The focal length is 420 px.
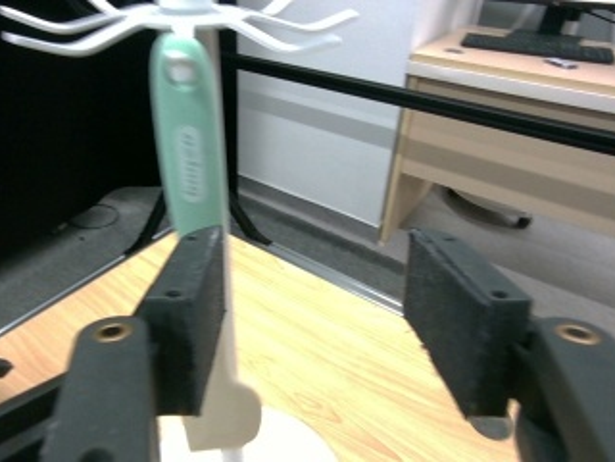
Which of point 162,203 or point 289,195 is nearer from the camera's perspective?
point 162,203

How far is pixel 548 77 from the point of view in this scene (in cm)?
118.0

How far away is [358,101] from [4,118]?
1166 millimetres

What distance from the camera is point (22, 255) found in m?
1.597

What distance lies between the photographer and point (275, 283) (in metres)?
0.637

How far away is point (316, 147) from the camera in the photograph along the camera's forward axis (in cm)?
171.0

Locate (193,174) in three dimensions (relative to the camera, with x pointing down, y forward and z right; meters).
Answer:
(-0.016, 0.117, -0.033)

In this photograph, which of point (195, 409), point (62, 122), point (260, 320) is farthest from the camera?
point (62, 122)

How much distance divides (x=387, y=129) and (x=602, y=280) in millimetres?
1016

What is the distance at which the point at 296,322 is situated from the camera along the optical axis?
57.8 cm

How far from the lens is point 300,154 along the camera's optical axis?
5.801ft

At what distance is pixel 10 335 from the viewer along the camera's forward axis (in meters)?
0.522

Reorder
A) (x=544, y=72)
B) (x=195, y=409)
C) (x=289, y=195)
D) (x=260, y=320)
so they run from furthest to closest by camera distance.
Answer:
1. (x=289, y=195)
2. (x=544, y=72)
3. (x=260, y=320)
4. (x=195, y=409)

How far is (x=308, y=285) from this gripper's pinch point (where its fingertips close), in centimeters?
53.2

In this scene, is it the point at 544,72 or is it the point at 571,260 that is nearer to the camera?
the point at 544,72

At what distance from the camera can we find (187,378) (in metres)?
0.074

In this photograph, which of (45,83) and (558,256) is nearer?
(45,83)

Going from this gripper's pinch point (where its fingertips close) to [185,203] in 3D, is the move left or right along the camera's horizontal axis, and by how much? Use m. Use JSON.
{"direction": "left", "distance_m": 0.038}

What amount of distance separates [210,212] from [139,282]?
1.798ft

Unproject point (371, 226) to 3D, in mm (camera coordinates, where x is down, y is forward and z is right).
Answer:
(-20, 1759, 264)

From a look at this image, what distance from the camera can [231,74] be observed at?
58.51 inches

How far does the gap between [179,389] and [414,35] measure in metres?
1.432

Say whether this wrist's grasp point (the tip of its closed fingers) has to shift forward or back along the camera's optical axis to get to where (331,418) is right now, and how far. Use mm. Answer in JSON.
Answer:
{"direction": "forward", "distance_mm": 354}

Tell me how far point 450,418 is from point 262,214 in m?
1.512

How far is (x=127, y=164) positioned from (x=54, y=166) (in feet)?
1.089

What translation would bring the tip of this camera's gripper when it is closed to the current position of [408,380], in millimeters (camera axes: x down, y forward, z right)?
(174, 401, 120)

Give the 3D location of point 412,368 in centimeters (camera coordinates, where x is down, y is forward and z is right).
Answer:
(17.1, 52.8, 12.9)
